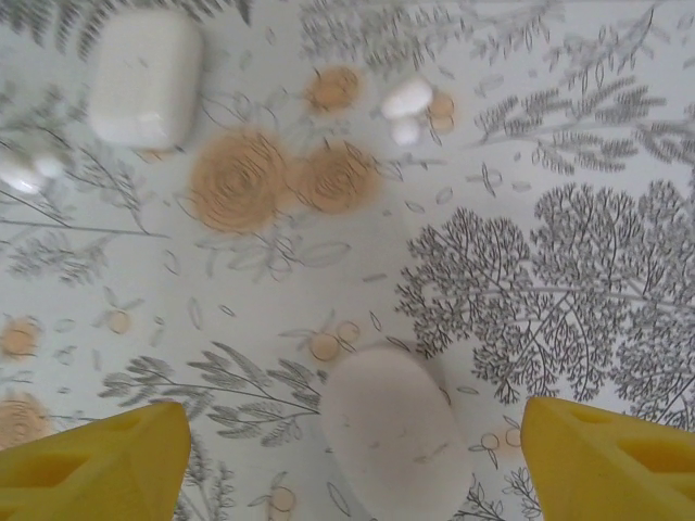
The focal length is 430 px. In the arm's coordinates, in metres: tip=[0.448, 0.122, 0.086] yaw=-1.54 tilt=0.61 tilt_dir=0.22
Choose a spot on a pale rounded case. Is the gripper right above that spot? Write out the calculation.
Pale rounded case: pixel (395, 434)
Where the gripper would land: (373, 391)
Error right in the picture ≈ 0.008 m
Error up in the picture ≈ -0.013 m
Picture right, in the arm's axes = (cos(yaw), sin(yaw)) = (cos(-1.54), sin(-1.54)) = (0.031, -1.000)
Picture up, in the arm's axes = (-sin(yaw), cos(yaw)) = (1.000, 0.031)
Move = error right × picture right + error up × picture up = 0.008 × (0.031, -1.000) + (-0.013) × (1.000, 0.031) = (-0.013, -0.008) m
New position = tip + move = (0.448, 0.122) + (-0.013, -0.008) = (0.435, 0.114) m
Distance to move = √((-0.013)² + (-0.008)²) = 0.015 m
Lined up (within 0.02 m)? 0.015 < 0.02, so yes
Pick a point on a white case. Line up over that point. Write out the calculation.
White case: pixel (144, 78)
Where the gripper would land: (373, 391)
Error right in the picture ≈ -0.087 m
Error up in the picture ≈ 0.121 m
Picture right, in the arm's axes = (cos(yaw), sin(yaw)) = (cos(-1.54), sin(-1.54)) = (0.031, -1.000)
Picture up, in the arm's axes = (-sin(yaw), cos(yaw)) = (1.000, 0.031)
Move = error right × picture right + error up × picture up = -0.087 × (0.031, -1.000) + 0.121 × (1.000, 0.031) = (0.118, 0.091) m
New position = tip + move = (0.448, 0.122) + (0.118, 0.091) = (0.566, 0.213) m
Distance to move = √(0.118² + 0.091²) = 0.149 m
Lined up to begin with (within 0.02 m)? 0.149 ≥ 0.02, so no
